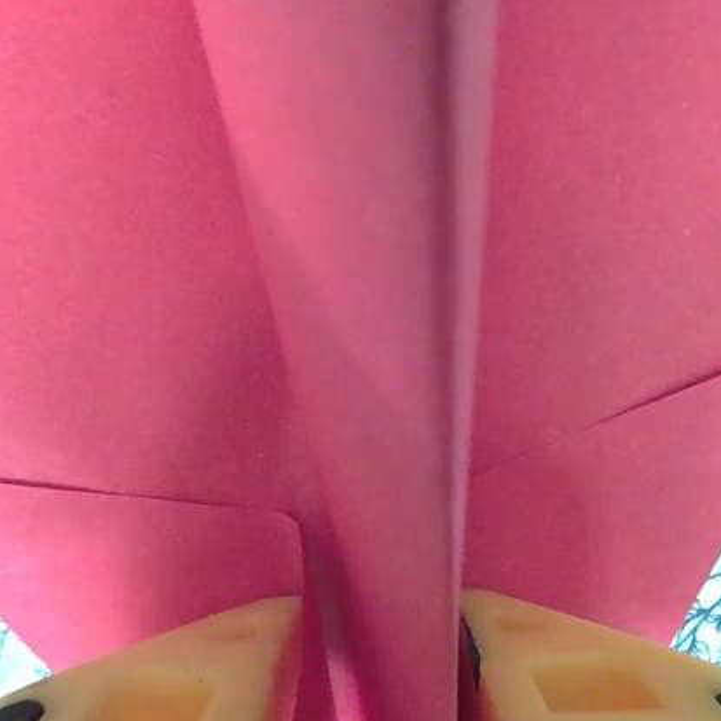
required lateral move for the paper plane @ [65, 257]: left
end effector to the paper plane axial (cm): 0.5
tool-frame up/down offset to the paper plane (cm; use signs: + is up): +5.0
